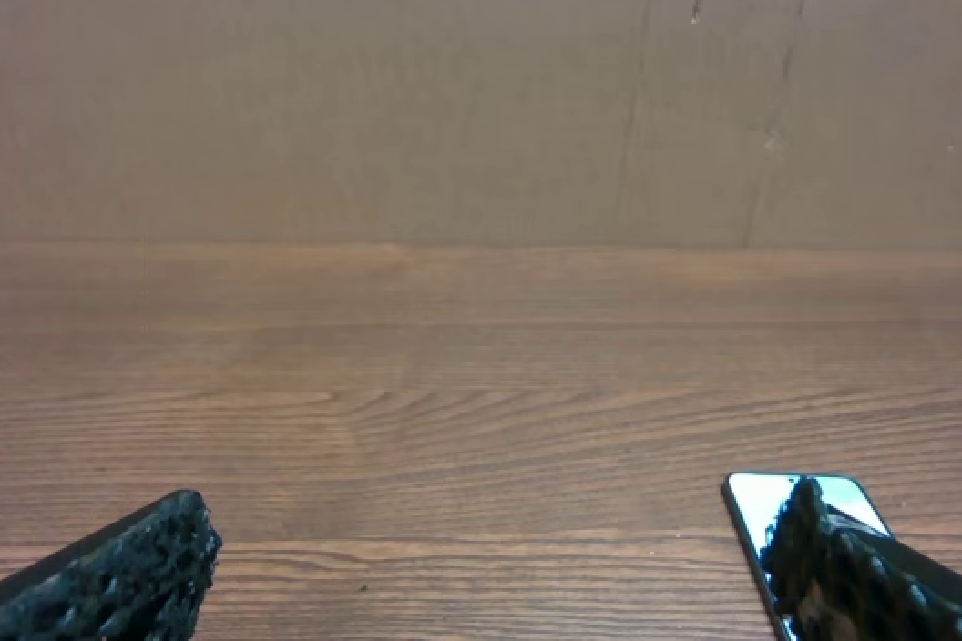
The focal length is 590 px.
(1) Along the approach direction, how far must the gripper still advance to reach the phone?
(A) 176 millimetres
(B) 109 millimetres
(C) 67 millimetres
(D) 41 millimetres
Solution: A
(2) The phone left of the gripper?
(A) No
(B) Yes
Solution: A
